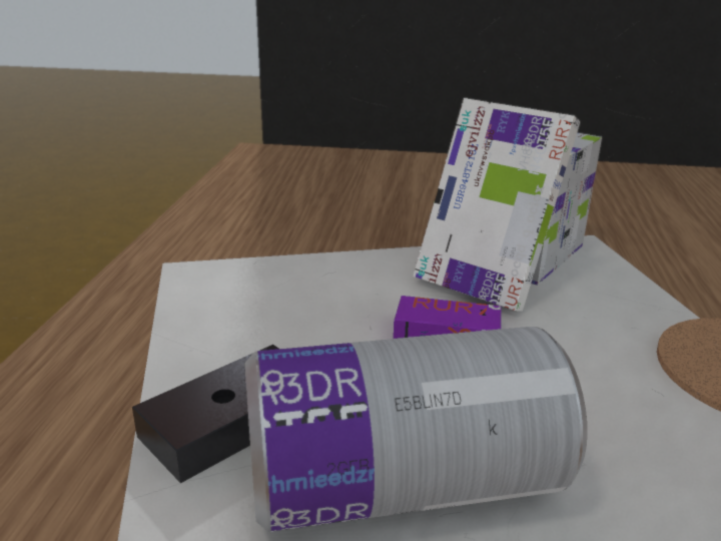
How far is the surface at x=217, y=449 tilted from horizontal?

90°

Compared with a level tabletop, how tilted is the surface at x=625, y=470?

0°

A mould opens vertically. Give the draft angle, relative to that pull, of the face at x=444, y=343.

82°

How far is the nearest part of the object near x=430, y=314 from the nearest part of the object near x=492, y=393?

2.4 in

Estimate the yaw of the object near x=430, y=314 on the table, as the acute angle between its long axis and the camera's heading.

79°

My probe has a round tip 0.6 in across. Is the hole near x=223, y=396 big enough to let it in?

no

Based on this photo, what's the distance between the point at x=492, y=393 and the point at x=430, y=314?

5.6 in

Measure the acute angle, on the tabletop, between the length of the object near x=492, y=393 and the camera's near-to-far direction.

79°

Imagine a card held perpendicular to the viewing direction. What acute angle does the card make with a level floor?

64°

